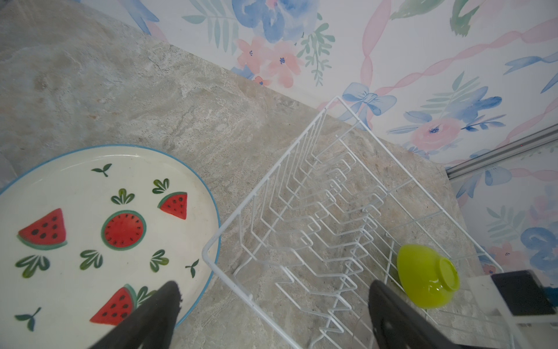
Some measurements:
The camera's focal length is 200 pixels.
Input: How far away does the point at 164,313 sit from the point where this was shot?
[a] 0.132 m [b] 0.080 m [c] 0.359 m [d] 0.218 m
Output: [b]
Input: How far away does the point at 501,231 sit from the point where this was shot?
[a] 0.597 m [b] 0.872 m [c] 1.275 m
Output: [a]
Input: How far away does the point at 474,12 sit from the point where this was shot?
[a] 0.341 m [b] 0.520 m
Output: [a]
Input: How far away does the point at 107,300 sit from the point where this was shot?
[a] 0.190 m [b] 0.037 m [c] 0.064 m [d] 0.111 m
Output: [a]
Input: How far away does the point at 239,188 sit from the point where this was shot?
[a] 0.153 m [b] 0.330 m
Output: [b]
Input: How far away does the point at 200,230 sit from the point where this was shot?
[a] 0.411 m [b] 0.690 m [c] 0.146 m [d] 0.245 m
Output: [d]
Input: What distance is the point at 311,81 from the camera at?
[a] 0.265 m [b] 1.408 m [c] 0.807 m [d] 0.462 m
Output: [d]
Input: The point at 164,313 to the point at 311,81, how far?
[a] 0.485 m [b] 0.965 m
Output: [a]
